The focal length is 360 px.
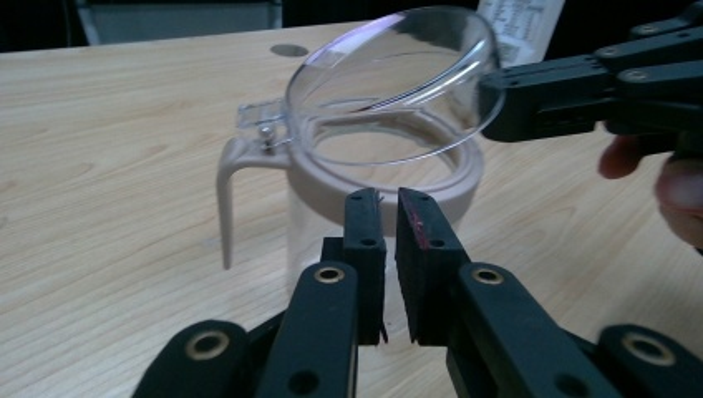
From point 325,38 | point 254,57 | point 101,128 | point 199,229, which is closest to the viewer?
point 199,229

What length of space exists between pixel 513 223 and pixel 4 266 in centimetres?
30.5

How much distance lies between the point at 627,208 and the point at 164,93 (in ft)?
1.382

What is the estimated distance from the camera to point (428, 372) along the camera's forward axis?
16.9 cm

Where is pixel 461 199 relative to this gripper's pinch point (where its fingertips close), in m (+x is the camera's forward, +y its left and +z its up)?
(0.007, -0.027, 0.007)

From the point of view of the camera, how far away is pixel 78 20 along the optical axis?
129.0 centimetres

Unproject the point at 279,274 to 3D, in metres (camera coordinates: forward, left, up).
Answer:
(0.202, 0.041, -0.042)

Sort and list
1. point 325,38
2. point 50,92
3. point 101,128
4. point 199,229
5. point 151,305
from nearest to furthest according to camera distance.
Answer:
point 151,305
point 199,229
point 101,128
point 50,92
point 325,38

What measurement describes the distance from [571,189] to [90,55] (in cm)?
49.7

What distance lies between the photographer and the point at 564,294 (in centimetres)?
21.5

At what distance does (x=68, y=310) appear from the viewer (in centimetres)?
17.0

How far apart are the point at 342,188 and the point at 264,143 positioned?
0.143 ft

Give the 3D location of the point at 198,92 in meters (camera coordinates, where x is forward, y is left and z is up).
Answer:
(0.353, 0.151, 0.106)

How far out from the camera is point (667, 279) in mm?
236

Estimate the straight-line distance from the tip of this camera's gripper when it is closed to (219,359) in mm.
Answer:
69

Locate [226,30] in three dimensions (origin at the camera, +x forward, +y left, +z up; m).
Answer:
(1.570, 0.551, 0.741)

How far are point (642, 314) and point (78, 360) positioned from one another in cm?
29.6

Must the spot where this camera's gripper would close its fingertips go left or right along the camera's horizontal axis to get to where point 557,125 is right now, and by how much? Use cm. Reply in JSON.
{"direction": "right", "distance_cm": 7.7}

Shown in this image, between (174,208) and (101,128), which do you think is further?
(101,128)

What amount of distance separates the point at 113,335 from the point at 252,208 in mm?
104

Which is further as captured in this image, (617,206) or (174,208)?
(617,206)

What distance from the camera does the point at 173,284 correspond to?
18.8 centimetres

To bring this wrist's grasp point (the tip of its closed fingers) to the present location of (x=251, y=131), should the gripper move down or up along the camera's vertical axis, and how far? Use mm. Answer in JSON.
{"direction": "up", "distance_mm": 32}

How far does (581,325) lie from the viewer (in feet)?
0.655

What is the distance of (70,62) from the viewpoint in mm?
366

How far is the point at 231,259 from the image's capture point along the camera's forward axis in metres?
0.201

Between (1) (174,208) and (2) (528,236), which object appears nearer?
(1) (174,208)
